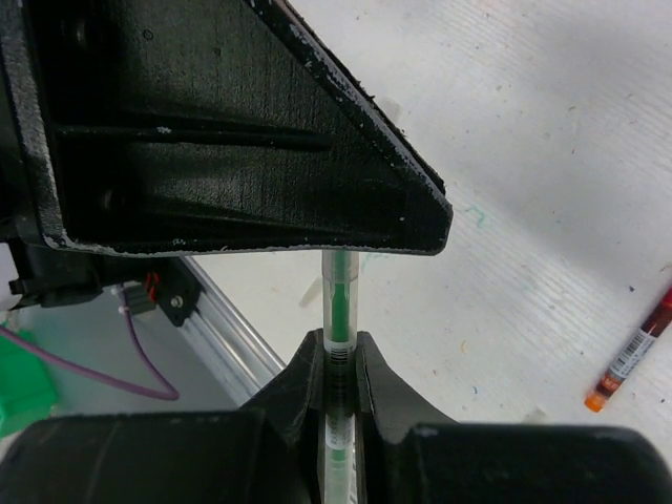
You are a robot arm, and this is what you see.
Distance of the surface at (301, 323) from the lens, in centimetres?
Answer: 38.1
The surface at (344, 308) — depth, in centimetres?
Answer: 11.4
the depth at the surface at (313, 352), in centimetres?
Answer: 11.7
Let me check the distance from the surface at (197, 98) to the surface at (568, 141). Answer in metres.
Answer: 0.226
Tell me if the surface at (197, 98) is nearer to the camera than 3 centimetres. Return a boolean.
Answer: False
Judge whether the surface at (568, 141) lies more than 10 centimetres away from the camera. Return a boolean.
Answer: True
